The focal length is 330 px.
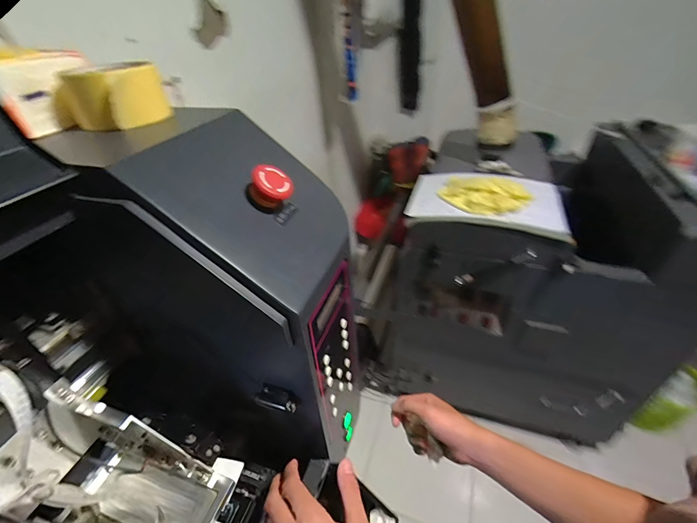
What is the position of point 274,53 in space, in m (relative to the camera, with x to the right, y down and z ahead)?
(-0.282, -0.795, 1.262)

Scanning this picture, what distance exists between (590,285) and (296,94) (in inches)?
49.95

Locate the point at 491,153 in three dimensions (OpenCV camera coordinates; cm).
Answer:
(50.5, -38.4, 116.6)

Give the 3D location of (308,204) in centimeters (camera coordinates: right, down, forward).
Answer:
(-4.5, -6.3, 36.7)

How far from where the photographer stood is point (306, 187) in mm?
365

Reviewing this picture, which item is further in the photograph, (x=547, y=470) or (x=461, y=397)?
(x=461, y=397)

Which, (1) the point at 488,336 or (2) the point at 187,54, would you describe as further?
(1) the point at 488,336

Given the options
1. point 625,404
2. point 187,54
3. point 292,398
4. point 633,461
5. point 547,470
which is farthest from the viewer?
point 633,461

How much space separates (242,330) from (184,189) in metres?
0.16

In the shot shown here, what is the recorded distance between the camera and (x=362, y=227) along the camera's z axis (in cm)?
208.0

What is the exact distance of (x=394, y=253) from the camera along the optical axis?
110.1cm

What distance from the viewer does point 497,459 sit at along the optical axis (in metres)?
0.44

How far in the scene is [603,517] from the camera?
14.57 inches

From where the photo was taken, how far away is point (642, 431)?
4.283 ft

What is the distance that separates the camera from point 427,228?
96.5 centimetres

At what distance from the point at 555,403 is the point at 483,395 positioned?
0.25 m

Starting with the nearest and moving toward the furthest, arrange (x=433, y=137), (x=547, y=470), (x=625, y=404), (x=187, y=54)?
1. (x=547, y=470)
2. (x=187, y=54)
3. (x=625, y=404)
4. (x=433, y=137)

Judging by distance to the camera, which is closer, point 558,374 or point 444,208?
point 444,208

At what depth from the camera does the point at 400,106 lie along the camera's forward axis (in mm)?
1863

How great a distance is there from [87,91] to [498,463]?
0.62 meters

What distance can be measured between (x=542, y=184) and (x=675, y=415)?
1.08 meters

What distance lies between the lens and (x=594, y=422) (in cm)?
125.0

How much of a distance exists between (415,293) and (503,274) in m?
0.29
